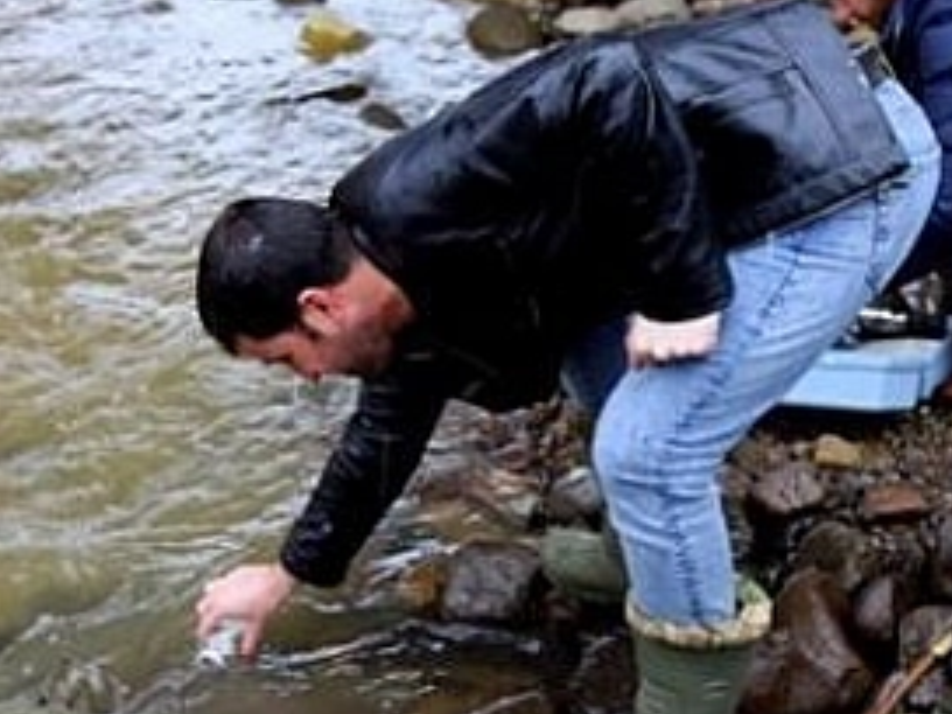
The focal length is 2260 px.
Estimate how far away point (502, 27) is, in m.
8.367
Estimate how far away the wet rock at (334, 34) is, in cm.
824.6
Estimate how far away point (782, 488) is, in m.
4.570
